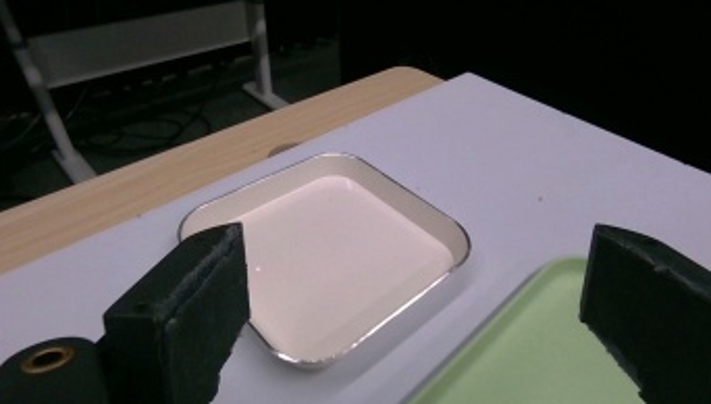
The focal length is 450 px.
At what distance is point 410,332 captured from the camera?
10.28 inches

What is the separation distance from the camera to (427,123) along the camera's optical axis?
448 millimetres

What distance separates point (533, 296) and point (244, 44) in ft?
6.909

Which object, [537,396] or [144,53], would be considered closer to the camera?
[537,396]

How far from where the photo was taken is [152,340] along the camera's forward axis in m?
0.061

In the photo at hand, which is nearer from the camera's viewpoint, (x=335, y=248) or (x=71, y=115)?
(x=335, y=248)

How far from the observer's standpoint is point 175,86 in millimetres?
1958

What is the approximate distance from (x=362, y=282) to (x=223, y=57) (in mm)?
2058

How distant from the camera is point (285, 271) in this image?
0.296m

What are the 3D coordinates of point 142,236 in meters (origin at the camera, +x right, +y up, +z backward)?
(-0.147, -0.024, -0.319)

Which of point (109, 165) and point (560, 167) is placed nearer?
point (560, 167)

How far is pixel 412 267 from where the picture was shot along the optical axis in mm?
301

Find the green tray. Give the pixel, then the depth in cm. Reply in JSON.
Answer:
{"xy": [547, 386], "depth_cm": 23.1}

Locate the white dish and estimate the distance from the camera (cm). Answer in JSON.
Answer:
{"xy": [337, 253], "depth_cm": 30.9}

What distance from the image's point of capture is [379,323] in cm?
24.6

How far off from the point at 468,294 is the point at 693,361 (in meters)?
0.227

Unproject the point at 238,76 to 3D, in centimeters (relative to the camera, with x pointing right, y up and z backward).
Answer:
(-51.5, 55.3, -204.1)

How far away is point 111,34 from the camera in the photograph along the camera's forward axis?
1441mm

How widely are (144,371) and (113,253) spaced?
27.7 cm
